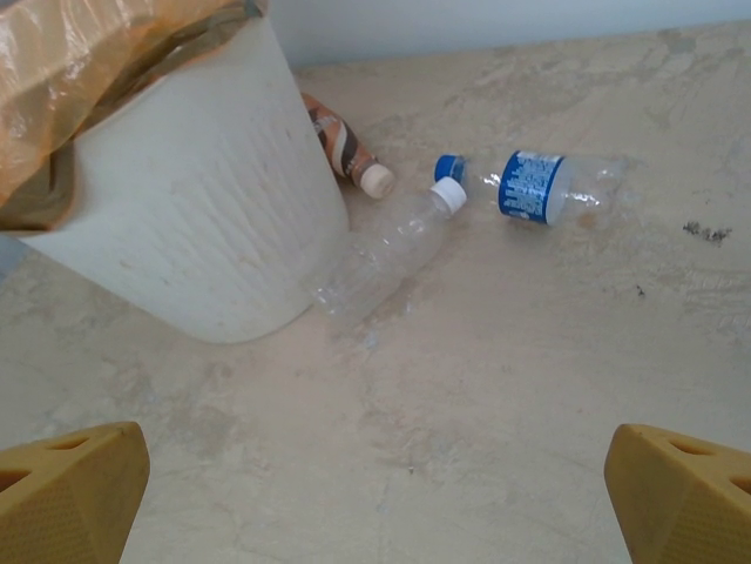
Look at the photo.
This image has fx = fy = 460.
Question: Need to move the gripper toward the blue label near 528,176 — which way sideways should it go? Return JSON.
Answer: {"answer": "right"}

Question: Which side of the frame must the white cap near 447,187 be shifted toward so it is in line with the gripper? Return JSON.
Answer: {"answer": "left"}

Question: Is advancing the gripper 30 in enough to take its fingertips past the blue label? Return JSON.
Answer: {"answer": true}

